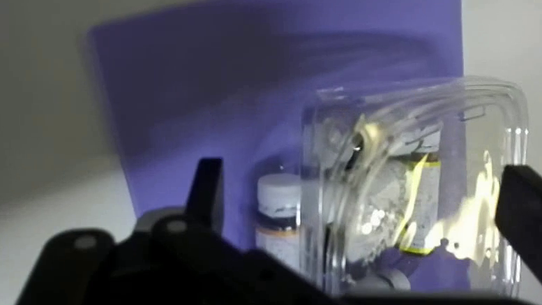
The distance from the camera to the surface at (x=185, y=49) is 19.8 centimeters.
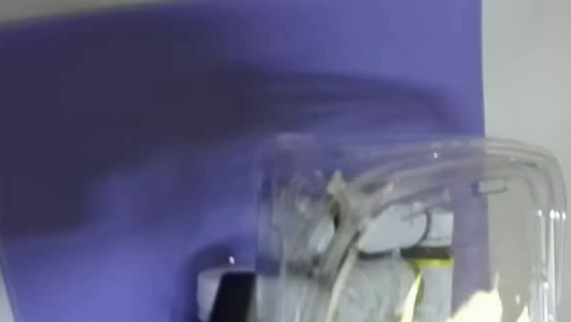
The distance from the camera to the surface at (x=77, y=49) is 20.2 centimeters.
